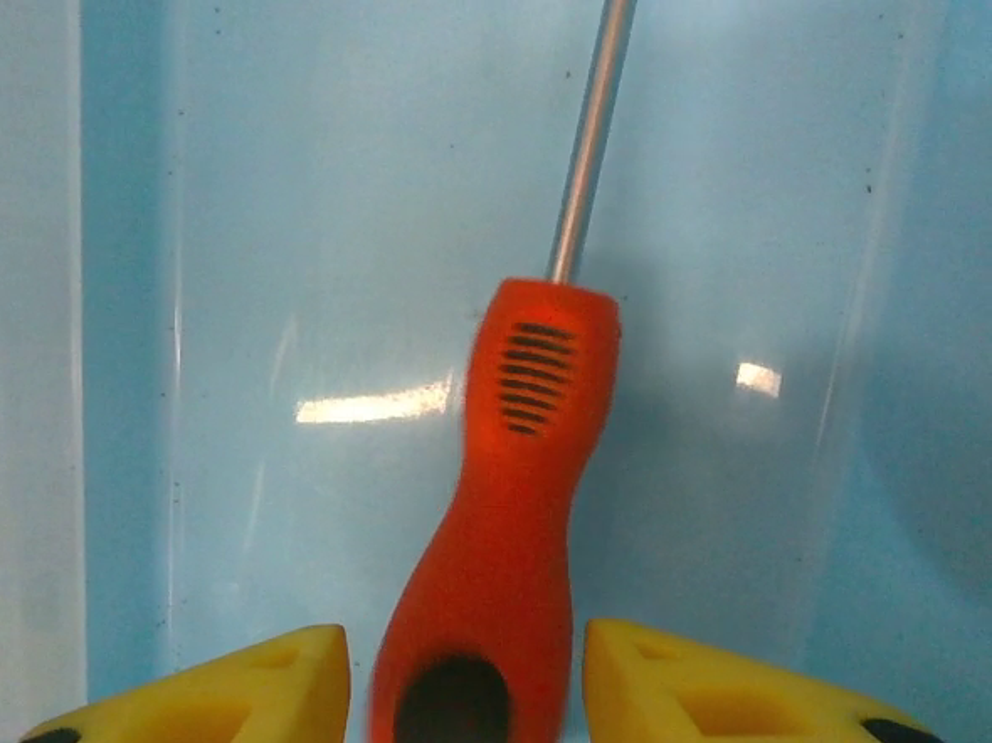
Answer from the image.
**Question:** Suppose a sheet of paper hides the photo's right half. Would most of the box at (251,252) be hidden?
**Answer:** No.

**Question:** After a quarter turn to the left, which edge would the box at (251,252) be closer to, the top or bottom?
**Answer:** Bottom.

